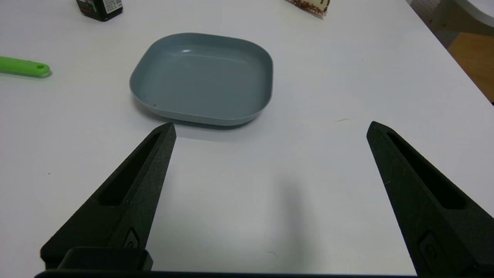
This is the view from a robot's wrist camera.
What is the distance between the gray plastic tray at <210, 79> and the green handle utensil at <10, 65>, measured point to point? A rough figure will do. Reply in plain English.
Around 19 cm.
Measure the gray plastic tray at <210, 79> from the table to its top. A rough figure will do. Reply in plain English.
I'd say 2 cm.
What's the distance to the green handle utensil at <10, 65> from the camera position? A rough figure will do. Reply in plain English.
24 cm, roughly.
